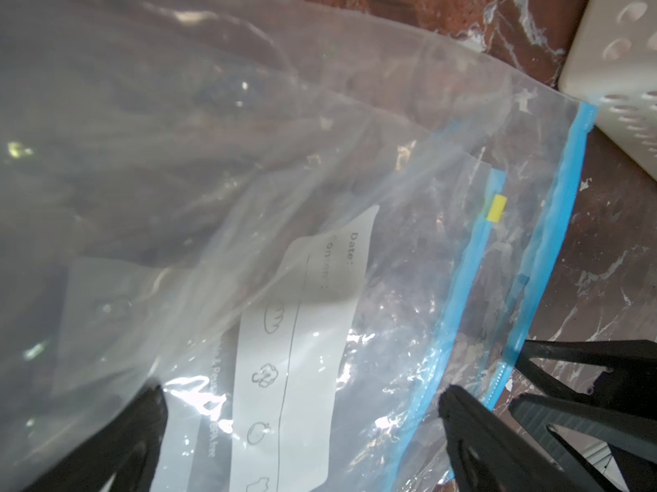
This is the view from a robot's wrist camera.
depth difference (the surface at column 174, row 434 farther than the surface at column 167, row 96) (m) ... 0.03
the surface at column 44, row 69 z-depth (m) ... 0.06
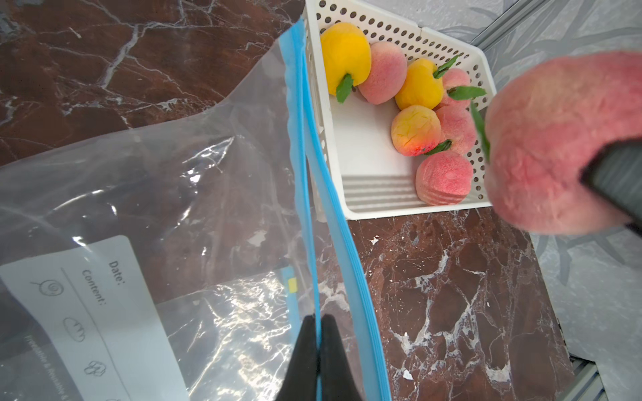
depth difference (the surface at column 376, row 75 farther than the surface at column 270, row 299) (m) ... 0.08
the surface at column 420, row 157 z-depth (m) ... 0.38
